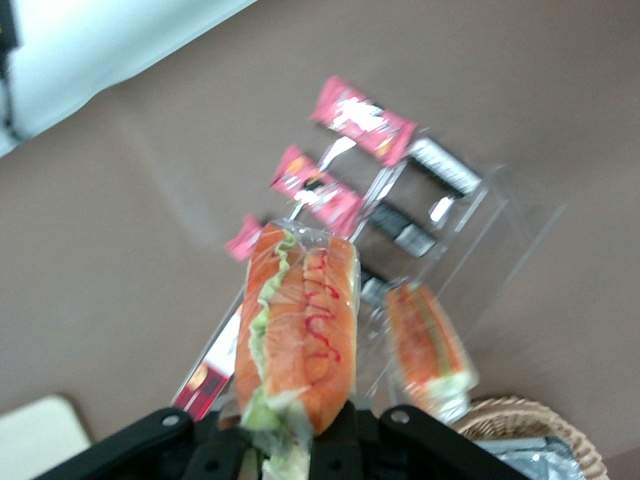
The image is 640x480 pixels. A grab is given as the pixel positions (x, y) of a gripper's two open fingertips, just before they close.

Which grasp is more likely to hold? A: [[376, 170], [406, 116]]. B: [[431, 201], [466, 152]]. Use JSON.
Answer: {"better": "B", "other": "misses"}

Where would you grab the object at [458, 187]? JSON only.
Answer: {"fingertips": [[422, 188], [453, 148]]}

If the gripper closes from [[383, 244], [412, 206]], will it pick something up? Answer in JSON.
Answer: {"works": true}

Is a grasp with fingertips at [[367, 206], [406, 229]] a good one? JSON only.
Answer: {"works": false, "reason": "finger_hits_object"}

